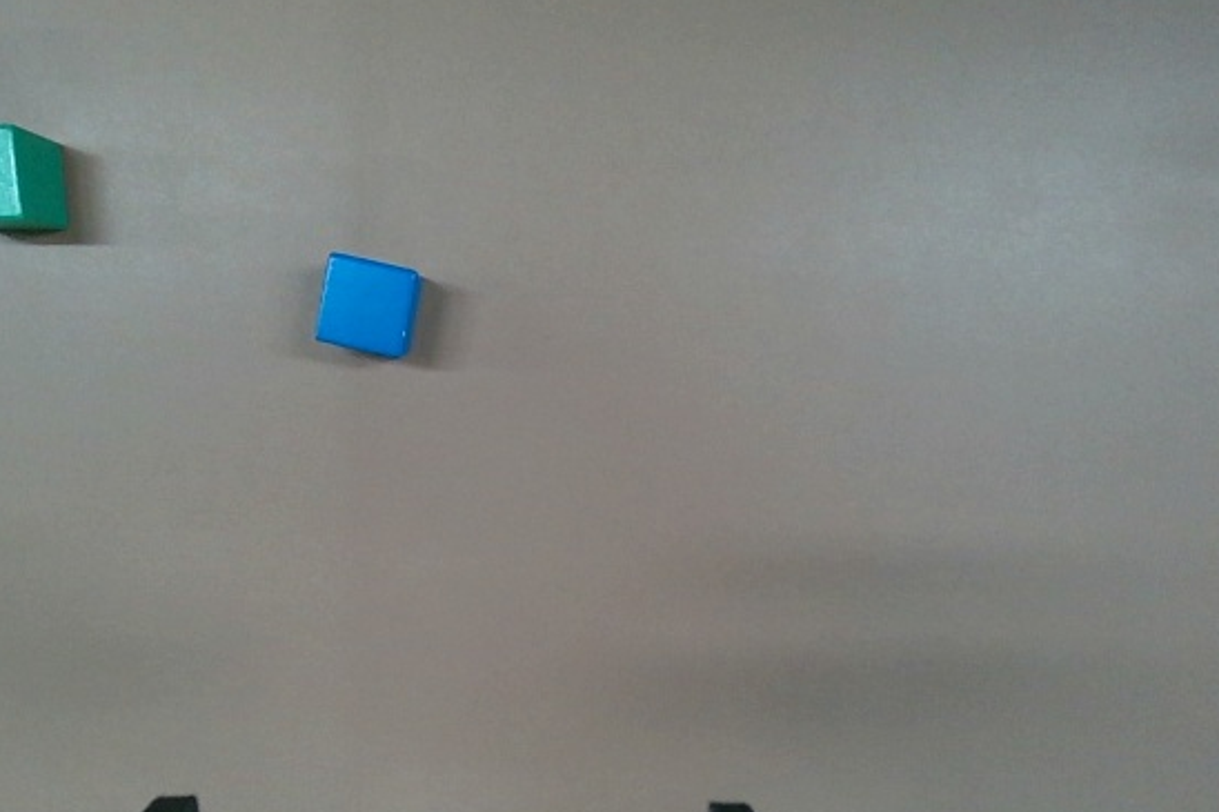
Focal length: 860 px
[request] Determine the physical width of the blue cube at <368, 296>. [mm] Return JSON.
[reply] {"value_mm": 51}
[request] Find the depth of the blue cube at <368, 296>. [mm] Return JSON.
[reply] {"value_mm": 481}
